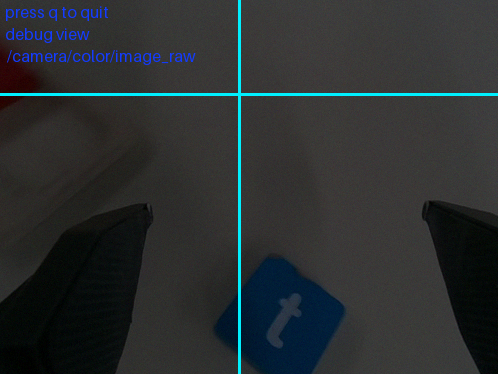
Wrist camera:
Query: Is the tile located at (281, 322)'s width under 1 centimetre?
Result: No.
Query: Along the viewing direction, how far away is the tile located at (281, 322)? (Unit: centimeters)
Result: 12.9 centimetres.
